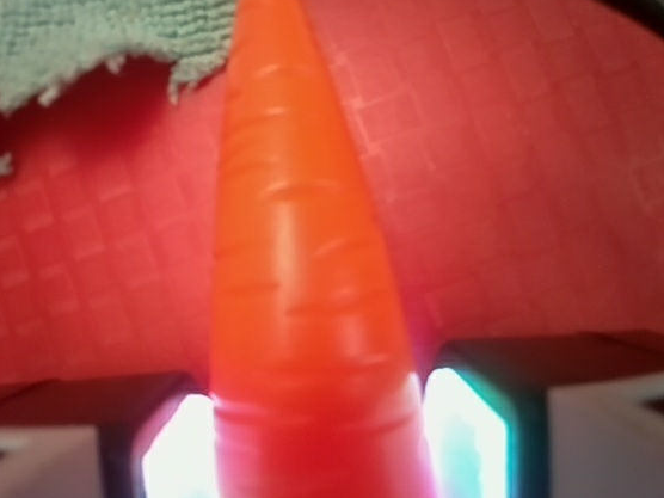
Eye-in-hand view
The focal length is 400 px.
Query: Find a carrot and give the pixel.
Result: <297, 278>
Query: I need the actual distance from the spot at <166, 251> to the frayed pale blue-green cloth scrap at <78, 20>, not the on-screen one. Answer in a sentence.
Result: They're about 1.5 inches apart.
